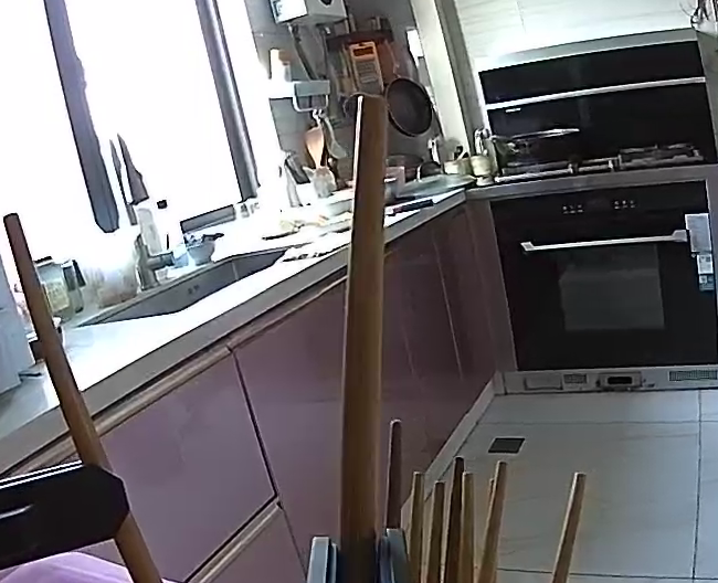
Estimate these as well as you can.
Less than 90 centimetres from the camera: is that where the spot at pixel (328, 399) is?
No

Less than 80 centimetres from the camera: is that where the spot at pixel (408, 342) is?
No

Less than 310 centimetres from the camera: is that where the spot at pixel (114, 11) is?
Yes

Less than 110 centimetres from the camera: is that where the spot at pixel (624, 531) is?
No

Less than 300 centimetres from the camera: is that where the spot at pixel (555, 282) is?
Yes

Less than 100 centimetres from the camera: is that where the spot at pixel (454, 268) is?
No

